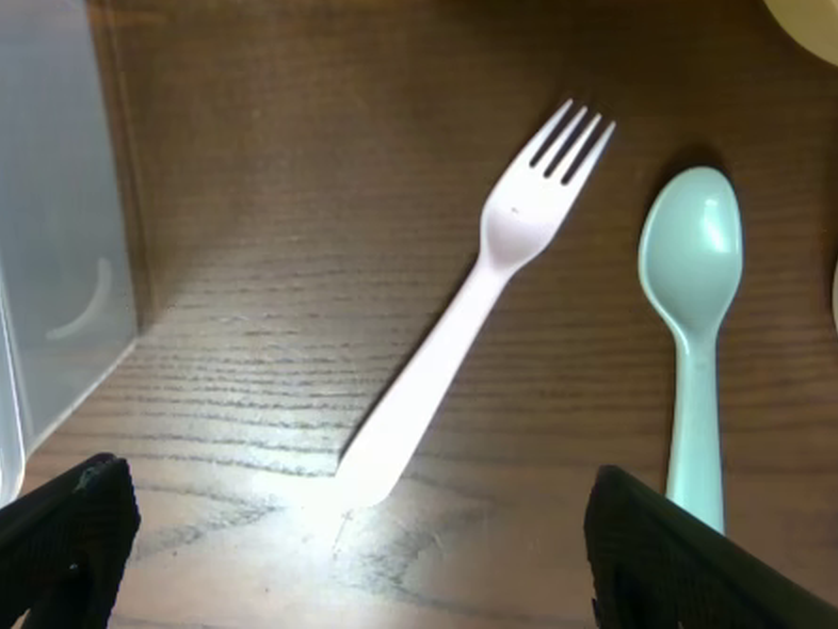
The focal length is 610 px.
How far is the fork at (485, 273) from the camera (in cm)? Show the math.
Physical size ≈ 16.8 cm
Opposite edges: (344, 503), (587, 109)
Apparent size = sqrt((587 - 344)^2 + (503 - 109)^2) = 463 px
Distance = focal length * physical size / apparent size = 610 * 16.8 / 463 = 22.1 cm
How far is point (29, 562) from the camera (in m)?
0.07
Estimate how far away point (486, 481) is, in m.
0.23
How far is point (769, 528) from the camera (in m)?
0.23
